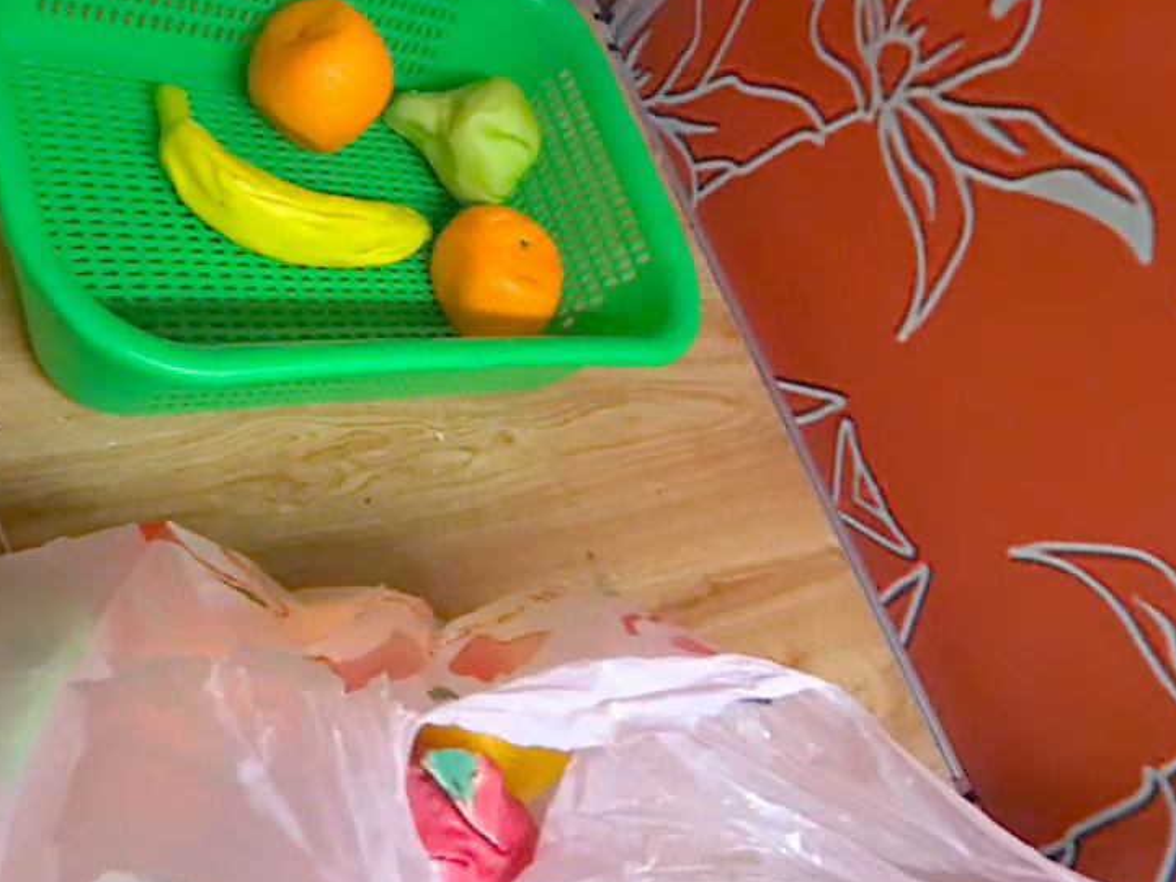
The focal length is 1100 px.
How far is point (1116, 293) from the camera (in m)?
0.695
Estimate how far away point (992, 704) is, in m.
0.788
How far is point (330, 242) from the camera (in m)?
0.577
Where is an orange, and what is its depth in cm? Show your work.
Location: (322, 67)
Edges: (271, 120), (370, 22)
Apparent size = sqrt((370 - 271)^2 + (120 - 22)^2) = 139 px
Actual size: about 7.2 cm
Distance from the camera = focal length * actual size / apparent size = 1100 * 7.2 / 139 = 57.0 cm
